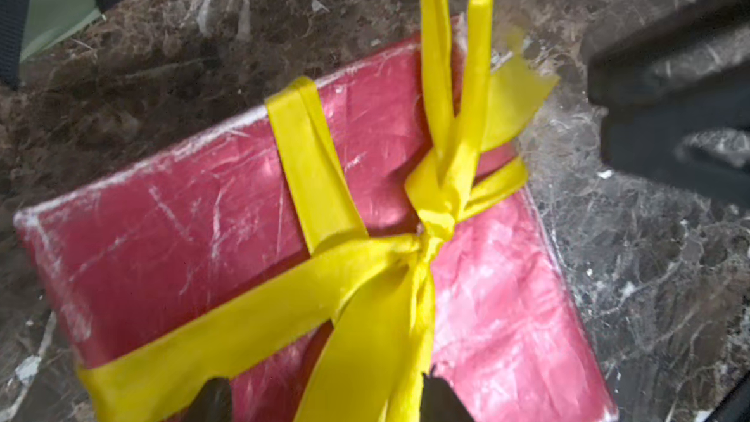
Operator: Where is the dark red gift box @ (180, 232) left-right relative to the gripper fingers, and how far in centimeters? Digits only. Use signs: + is right.
Robot: -3.6
Operator: What's the sideways correction so the jaws line up with the yellow ribbon bow @ (361, 284) in centimeters? Digits only. Count right as positive.
Robot: +1.0
Operator: Would a 4 centimeters advance of the TCP along its approach vector fall short of the dark red gift box @ (180, 232)? Answer yes or no.
Robot: No.
